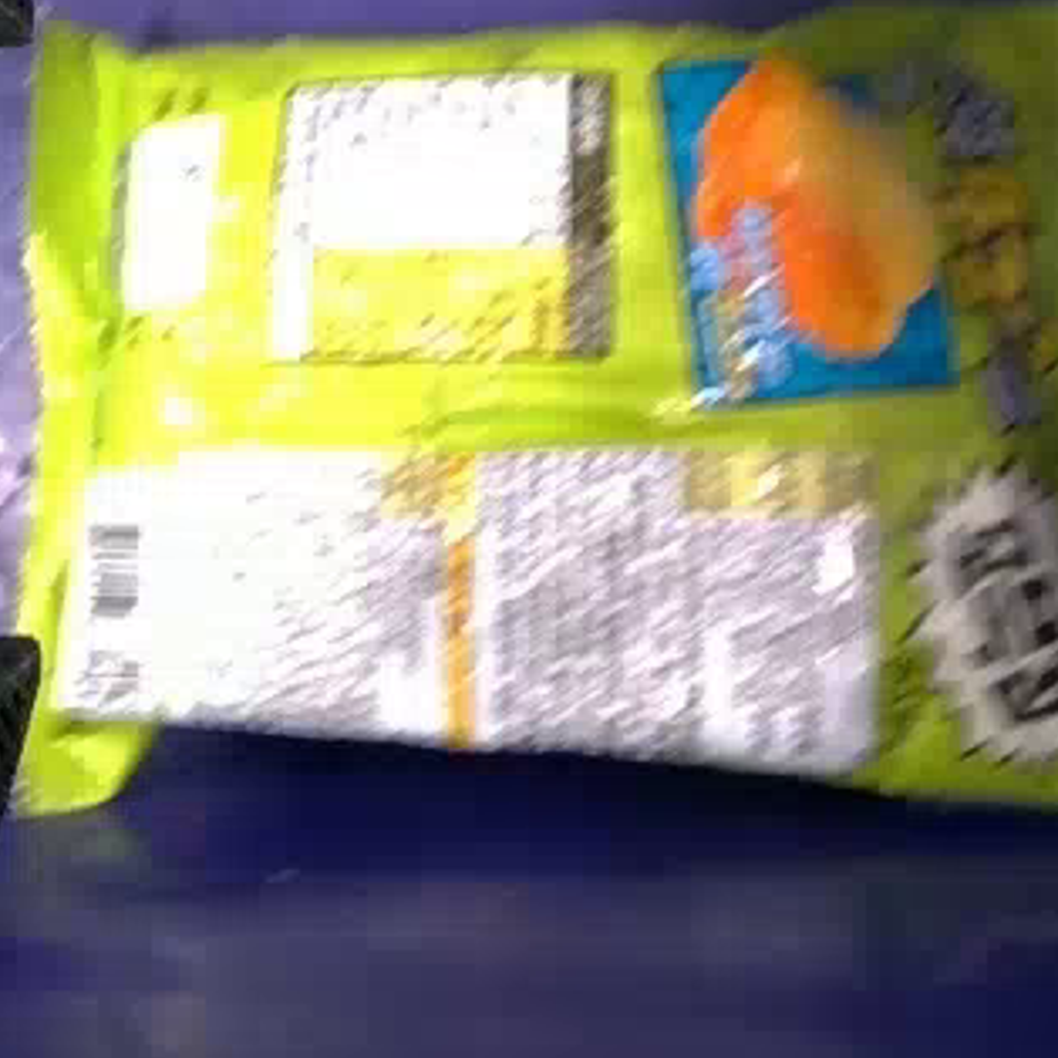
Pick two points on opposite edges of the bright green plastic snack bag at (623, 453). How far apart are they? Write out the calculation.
Actual size ≈ 13.8 cm
Endpoints: (623, 28), (623, 756)
Size in the image = 756 - 28 = 728 px
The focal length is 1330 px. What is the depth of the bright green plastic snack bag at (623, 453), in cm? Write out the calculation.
Depth = focal length · actual size / size in the image = 1330 · 13.8 / 728 = 25.2 cm
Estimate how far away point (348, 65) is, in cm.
26.8
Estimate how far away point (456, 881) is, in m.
0.220
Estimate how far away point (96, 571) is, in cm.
25.6
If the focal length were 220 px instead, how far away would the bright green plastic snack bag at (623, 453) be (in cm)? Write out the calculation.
Depth = focal length · actual size / size in the image = 220 · 13.8 / 728 = 4.2 cm
